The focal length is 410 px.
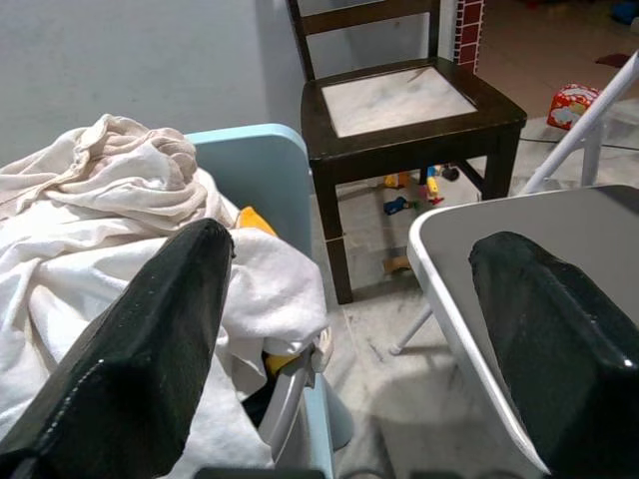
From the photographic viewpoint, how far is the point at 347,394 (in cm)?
87.5

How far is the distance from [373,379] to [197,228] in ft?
2.846

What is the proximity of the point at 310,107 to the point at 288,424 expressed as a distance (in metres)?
0.780

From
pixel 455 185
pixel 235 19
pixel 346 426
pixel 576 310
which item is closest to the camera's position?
pixel 576 310

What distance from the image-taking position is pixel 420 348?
0.921 m

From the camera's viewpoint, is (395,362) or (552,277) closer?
(552,277)

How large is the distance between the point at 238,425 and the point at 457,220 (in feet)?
1.522

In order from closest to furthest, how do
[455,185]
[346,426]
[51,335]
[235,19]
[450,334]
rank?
[51,335]
[450,334]
[346,426]
[235,19]
[455,185]

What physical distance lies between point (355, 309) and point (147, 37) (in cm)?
86.3

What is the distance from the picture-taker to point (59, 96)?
1061 millimetres

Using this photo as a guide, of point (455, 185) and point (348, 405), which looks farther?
point (455, 185)

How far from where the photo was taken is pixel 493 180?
32.69 inches

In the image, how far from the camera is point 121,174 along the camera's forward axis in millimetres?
232

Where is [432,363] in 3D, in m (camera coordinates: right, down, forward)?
(0.247, 0.283, 0.892)

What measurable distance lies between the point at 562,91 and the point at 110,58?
1.424 m

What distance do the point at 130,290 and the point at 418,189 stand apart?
127.8cm

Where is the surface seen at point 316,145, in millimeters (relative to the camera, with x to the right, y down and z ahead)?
(-11, -177, 782)

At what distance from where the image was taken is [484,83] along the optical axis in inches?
34.09

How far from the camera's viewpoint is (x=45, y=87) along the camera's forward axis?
1042 millimetres

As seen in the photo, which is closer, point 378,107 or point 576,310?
point 576,310

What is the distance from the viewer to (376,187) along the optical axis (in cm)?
134.3

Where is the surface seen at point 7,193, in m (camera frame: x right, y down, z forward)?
(-0.188, -0.026, 0.239)

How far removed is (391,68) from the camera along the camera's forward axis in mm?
999
